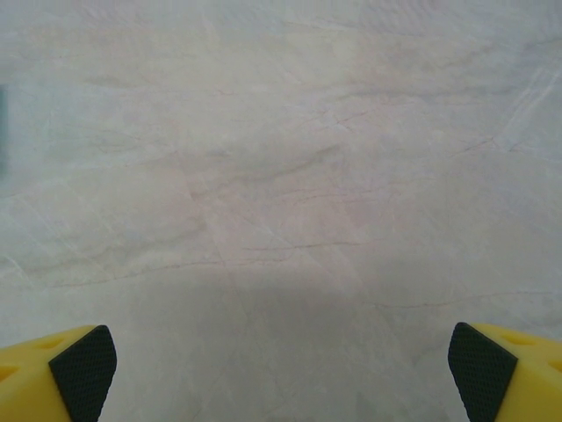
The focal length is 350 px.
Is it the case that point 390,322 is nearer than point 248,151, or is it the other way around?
point 390,322

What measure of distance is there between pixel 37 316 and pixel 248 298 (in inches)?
3.87

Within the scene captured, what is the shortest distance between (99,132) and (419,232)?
208mm

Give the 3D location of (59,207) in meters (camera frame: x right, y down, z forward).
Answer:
(-0.123, -0.002, 0.193)

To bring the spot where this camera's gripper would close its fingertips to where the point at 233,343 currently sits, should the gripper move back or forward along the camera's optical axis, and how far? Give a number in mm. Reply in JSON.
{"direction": "forward", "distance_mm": 58}

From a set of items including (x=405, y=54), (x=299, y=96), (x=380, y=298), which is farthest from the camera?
(x=405, y=54)

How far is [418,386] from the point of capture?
0.14 meters

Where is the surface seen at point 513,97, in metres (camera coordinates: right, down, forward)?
(0.171, -0.083, 0.246)

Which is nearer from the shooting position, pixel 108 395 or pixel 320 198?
pixel 108 395

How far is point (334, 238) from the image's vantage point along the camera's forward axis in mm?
181

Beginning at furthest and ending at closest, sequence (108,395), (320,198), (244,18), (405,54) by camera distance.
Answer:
1. (244,18)
2. (405,54)
3. (320,198)
4. (108,395)

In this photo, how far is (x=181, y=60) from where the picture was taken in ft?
0.90

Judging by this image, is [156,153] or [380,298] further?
[156,153]

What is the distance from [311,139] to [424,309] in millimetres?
121

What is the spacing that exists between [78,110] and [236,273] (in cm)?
17.2

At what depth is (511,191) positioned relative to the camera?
0.649ft

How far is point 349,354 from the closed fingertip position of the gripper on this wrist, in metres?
0.07

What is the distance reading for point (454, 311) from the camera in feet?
0.52

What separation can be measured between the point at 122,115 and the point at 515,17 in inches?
13.73

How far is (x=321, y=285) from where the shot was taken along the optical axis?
0.545ft

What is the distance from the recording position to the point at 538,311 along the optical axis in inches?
6.22

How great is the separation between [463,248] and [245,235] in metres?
0.11

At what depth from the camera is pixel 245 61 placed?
0.892 ft

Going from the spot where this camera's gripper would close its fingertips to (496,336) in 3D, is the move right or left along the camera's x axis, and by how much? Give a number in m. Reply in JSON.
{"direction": "right", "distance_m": 0.049}

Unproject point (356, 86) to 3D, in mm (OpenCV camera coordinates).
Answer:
(59, -92, 253)

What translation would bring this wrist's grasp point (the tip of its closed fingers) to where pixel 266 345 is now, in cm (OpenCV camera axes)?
(-0.6, 2.3, 5.8)

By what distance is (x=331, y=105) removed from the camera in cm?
24.2
